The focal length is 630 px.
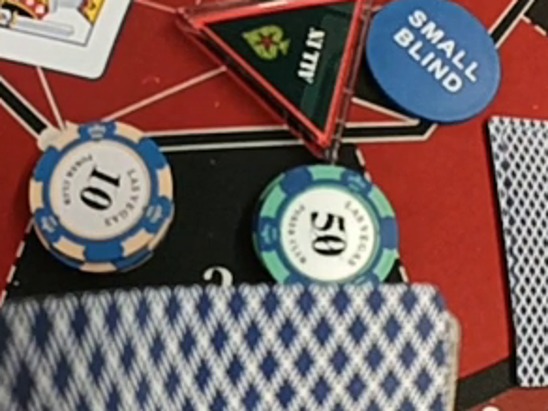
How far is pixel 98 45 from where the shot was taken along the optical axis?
0.630 feet

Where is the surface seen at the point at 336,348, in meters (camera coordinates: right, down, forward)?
(0.006, 0.014, 0.061)

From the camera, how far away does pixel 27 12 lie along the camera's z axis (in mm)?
192

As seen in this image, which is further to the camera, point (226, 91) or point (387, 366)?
point (226, 91)

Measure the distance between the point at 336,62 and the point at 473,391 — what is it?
11.0 cm

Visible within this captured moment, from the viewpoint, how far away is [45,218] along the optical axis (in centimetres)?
16.3

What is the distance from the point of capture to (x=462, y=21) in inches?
8.16

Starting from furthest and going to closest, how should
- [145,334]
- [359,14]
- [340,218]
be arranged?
1. [359,14]
2. [340,218]
3. [145,334]

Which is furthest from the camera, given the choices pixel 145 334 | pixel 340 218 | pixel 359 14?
pixel 359 14

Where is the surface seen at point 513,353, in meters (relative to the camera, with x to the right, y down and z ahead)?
(0.073, 0.046, 0.181)

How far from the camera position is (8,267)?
0.172 metres

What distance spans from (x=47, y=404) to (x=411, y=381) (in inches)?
1.51

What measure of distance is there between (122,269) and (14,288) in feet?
0.114

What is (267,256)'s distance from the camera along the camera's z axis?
0.171 meters

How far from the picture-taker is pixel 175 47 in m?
0.196

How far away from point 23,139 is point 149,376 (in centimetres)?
15.2

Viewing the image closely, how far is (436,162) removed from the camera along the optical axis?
19.5 centimetres

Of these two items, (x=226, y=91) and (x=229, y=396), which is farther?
(x=226, y=91)

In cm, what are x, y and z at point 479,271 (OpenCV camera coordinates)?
(6.3, 2.0, 18.7)

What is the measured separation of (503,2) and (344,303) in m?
0.193

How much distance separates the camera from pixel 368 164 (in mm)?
192

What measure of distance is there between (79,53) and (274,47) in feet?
0.204

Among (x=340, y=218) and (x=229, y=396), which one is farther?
(x=340, y=218)
